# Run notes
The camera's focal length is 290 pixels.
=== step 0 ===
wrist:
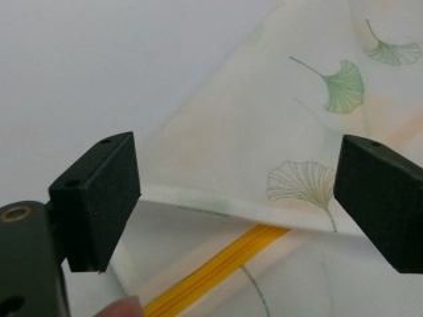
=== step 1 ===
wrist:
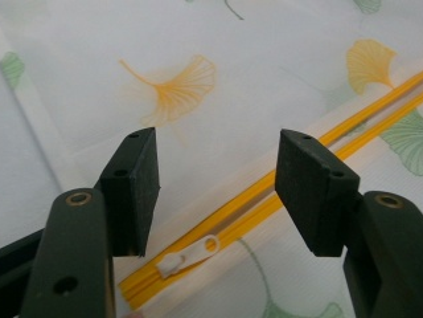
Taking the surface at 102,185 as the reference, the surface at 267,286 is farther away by 5 centimetres.
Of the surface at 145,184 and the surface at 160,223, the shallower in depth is the surface at 145,184.
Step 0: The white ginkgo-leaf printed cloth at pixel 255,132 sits 20 centimetres from the camera.
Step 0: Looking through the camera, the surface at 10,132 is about 21 centimetres away.
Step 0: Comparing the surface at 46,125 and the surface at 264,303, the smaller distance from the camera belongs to the surface at 264,303.
